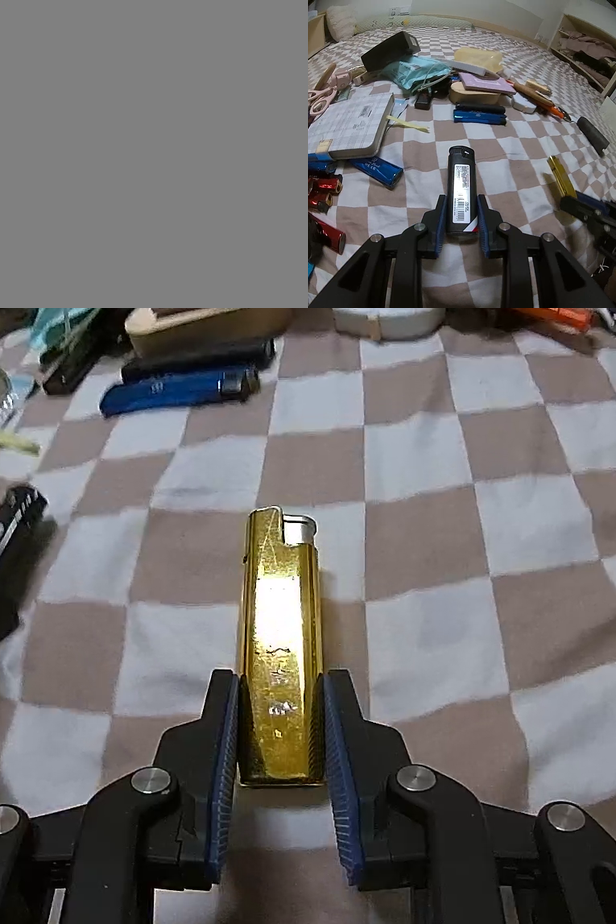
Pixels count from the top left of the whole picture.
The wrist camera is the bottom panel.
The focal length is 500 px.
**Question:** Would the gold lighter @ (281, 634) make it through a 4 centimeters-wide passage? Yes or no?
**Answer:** yes

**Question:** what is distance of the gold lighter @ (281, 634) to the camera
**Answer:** Maybe 120 millimeters.

